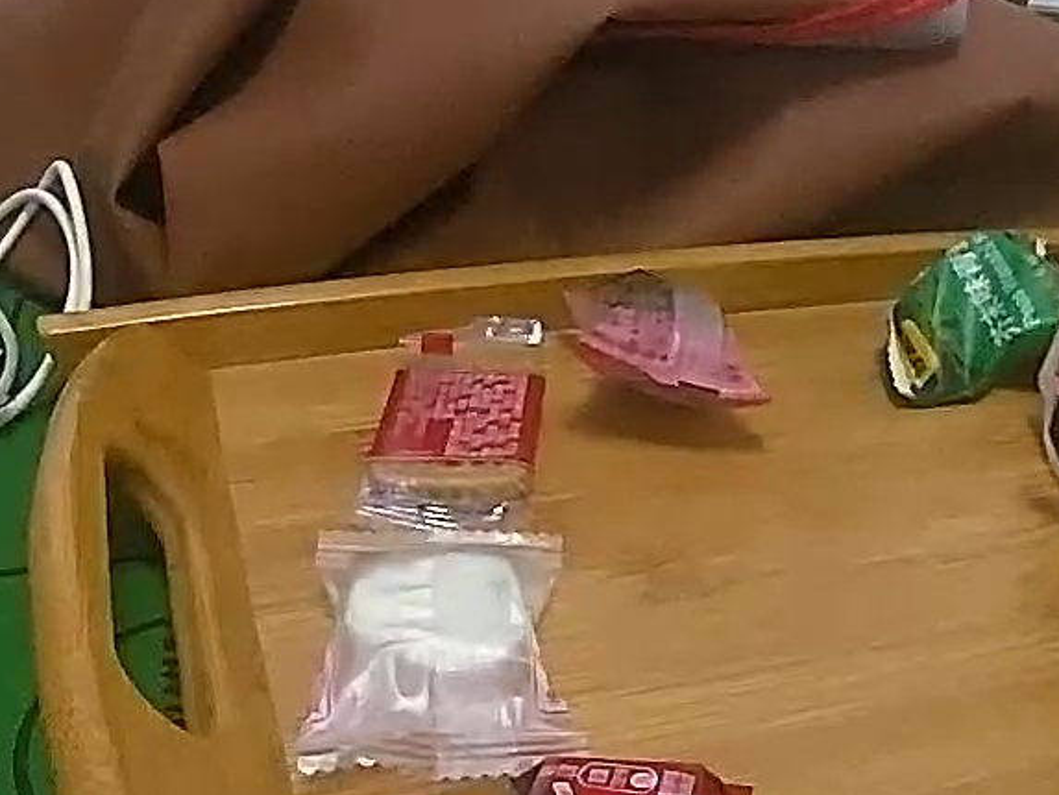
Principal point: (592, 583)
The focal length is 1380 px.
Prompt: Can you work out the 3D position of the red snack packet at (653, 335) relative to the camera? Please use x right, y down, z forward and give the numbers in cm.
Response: 1.9, -3.9, 31.6

